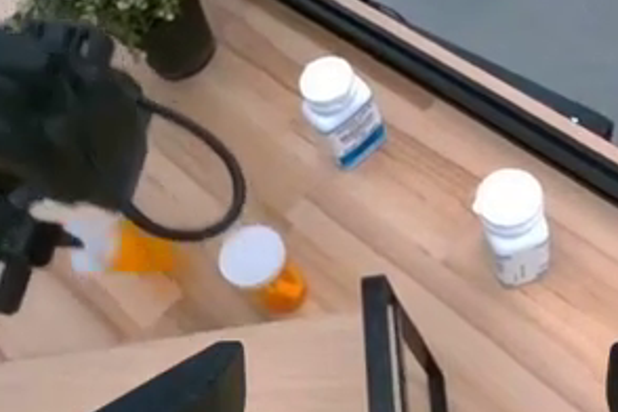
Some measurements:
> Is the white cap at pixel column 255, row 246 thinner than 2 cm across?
No
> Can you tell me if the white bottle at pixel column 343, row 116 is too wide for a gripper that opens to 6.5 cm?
No
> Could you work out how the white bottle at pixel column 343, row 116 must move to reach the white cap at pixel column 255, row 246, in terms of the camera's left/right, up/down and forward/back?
Left: 5.8 cm, then down: 9.5 cm, then back: 3.7 cm
